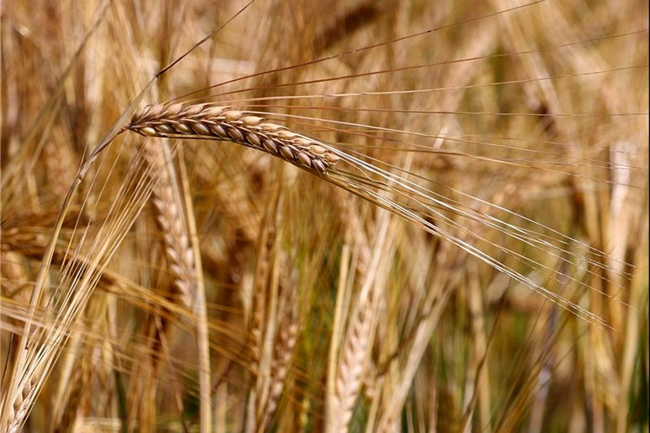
End to end, the tan colored husk at column 233, row 132 spans about eight centimetres.
